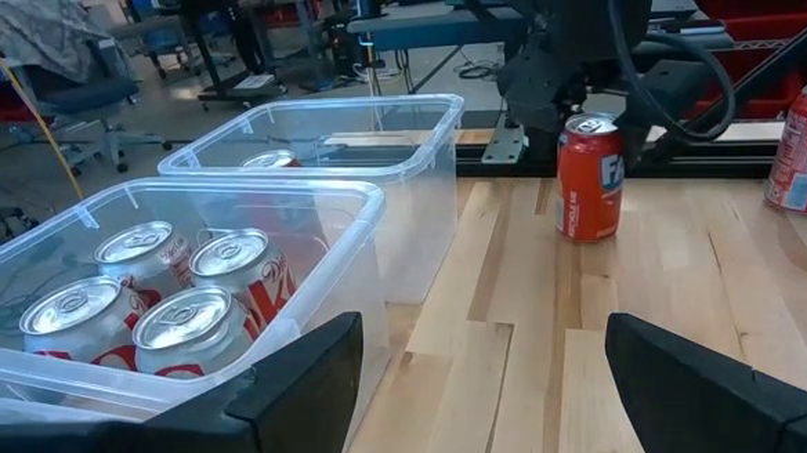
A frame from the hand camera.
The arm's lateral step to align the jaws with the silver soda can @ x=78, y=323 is 23.1 centimeters to the left.
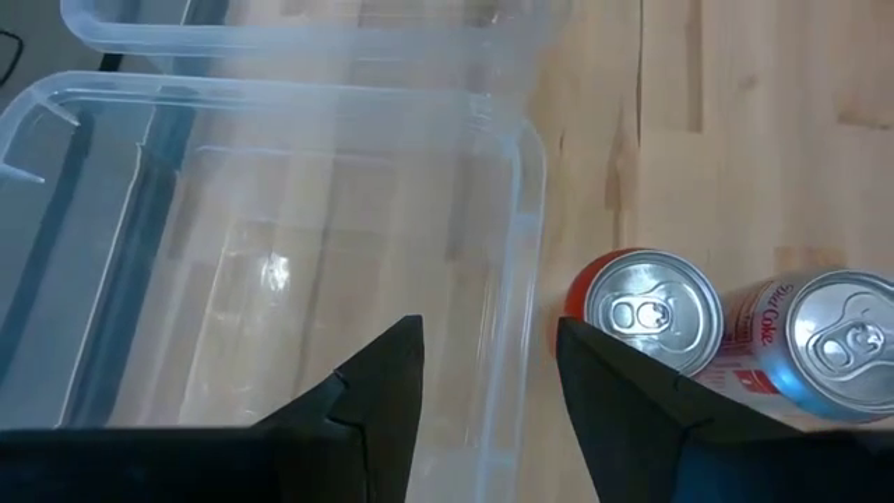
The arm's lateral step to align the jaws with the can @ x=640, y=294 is 6.7 centimeters to the right.
